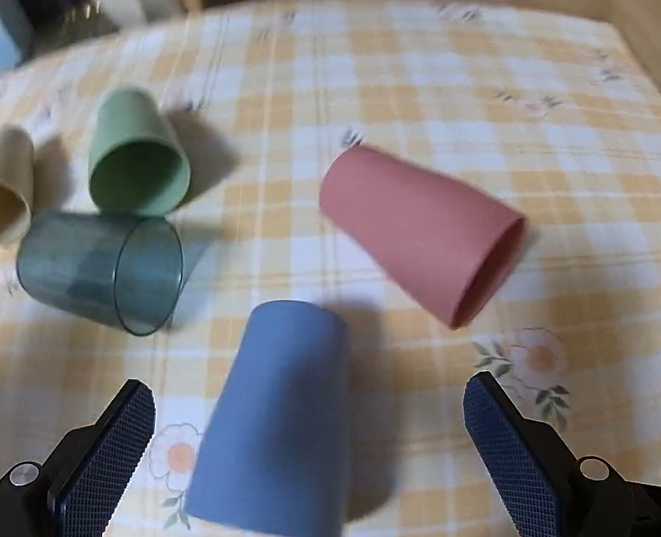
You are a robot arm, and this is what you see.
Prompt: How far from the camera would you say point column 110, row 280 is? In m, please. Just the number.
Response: 0.193

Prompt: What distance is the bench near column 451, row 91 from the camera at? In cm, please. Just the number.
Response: 33.7

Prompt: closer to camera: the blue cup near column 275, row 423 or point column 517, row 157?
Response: blue cup near column 275, row 423

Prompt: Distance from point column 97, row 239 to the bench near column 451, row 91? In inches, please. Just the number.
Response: 11.8

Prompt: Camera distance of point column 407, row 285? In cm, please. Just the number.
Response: 21.7

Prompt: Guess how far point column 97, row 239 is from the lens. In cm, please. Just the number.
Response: 20.2

